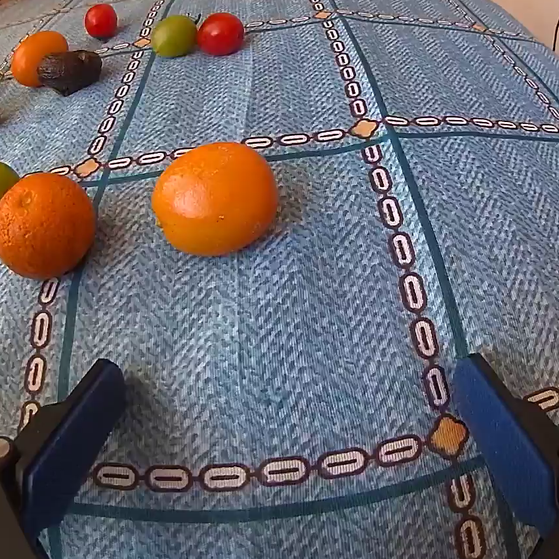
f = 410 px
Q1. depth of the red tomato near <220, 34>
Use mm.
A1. 211 millimeters

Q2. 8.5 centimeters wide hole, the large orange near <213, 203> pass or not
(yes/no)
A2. Yes

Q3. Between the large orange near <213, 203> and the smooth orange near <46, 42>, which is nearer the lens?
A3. The large orange

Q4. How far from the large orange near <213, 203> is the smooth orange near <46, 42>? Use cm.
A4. 19.4 centimeters

